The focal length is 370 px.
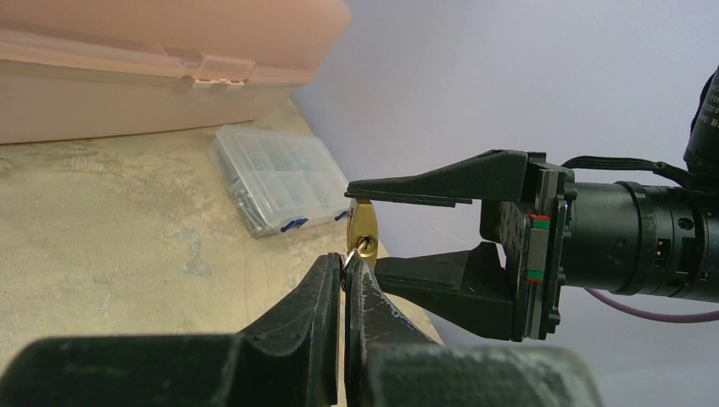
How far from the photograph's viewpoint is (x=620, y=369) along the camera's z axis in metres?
0.53

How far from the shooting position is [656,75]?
18.75 inches

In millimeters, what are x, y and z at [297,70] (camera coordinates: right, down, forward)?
(-88, -176, 472)

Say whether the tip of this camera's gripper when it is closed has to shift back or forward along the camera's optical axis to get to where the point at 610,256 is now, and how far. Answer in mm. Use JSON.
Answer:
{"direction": "forward", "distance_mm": 22}

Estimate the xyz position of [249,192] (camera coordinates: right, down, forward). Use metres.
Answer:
(-0.126, -0.016, 0.398)

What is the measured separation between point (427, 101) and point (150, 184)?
17.73 inches

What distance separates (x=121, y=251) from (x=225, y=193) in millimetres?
142

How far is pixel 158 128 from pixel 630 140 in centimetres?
59.4

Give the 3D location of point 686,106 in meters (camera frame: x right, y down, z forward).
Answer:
(0.416, -0.130, 0.466)

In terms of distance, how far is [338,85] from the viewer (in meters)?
0.71

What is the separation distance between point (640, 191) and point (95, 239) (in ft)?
1.19

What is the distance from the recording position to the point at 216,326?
31.5cm

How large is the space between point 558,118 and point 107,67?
547 millimetres

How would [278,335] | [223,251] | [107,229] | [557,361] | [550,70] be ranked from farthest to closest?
[550,70]
[223,251]
[107,229]
[278,335]
[557,361]

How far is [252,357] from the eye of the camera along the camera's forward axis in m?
0.04

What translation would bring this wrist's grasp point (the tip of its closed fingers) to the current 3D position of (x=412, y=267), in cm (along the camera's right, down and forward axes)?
(3.2, 0.7, 3.8)

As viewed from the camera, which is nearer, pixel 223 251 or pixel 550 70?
pixel 223 251

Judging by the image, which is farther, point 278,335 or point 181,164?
point 181,164

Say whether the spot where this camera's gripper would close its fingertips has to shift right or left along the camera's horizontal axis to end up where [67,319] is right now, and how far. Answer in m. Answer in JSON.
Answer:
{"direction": "left", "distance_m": 0.190}

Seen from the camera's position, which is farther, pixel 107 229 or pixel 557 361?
pixel 107 229

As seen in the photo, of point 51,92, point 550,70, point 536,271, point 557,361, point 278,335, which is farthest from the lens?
point 550,70

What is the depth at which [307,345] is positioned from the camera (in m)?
0.07

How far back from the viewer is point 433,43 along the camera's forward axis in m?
0.61

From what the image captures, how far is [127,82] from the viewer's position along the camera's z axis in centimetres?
27.6

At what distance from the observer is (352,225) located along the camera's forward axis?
162 millimetres

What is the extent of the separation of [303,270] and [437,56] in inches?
16.61

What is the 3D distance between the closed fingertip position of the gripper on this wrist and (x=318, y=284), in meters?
0.04
